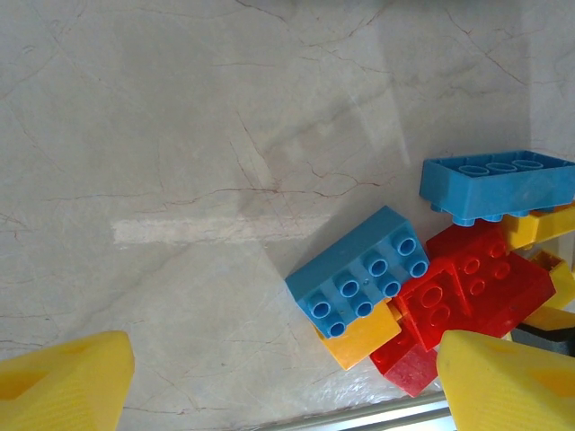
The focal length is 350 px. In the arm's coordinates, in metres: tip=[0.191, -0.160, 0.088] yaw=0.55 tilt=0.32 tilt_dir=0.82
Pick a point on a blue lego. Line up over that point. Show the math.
Blue lego: pixel (364, 269)
Where the gripper would land: (232, 238)
Error right in the picture ≈ 0.056 m
Error up in the picture ≈ -0.016 m
Picture right, in the arm's axes = (cos(yaw), sin(yaw)) = (cos(0.55), sin(0.55)) = (0.853, 0.523)
Picture up, in the arm's axes = (-sin(yaw), cos(yaw)) = (-0.523, 0.853)
Move = error right · picture right + error up · picture up = 0.056 · (0.853, 0.523) + (-0.016) · (-0.523, 0.853) = (0.056, 0.016) m
Goal = tip + move = (0.191, -0.160) + (0.056, 0.016) = (0.247, -0.144) m
Length of the move = √(0.056² + 0.016²) = 0.058 m
Lined up already (within 0.02 m)? 0.058 ≥ 0.02, so no
